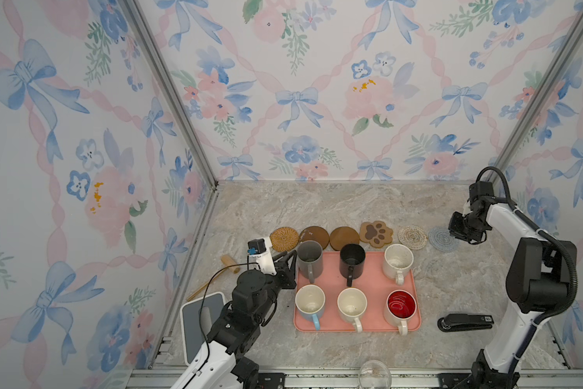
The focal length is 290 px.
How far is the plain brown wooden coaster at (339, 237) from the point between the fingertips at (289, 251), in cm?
30.3
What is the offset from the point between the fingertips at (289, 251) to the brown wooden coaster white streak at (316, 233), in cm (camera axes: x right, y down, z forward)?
5.3, -2.7, 27.8
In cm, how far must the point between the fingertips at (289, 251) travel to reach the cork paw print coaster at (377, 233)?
39.5
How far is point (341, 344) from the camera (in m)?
0.826
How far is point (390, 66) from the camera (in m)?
0.904
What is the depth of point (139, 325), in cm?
80.6
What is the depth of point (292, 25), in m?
0.821
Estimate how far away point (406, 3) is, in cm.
77.8
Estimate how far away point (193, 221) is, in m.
1.126
